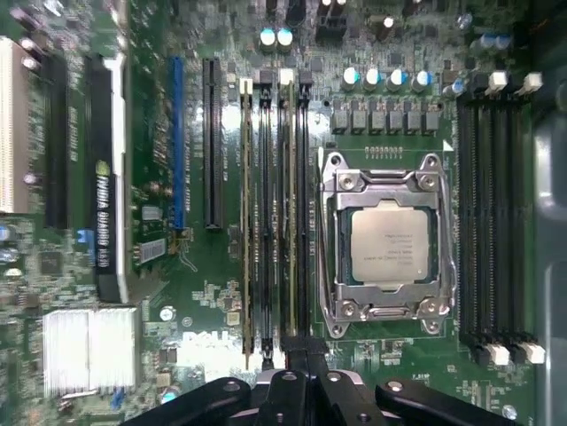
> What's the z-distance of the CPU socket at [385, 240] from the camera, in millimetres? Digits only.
192
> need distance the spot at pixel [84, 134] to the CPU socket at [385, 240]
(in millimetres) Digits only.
172
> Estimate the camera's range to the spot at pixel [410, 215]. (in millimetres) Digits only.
193
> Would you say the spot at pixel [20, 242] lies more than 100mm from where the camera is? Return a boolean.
true
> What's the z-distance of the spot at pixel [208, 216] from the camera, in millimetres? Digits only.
188
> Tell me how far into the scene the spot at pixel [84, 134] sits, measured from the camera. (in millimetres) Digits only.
187
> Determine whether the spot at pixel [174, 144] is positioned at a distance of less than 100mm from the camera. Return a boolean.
false
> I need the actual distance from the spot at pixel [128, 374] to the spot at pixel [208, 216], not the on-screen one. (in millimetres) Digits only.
92
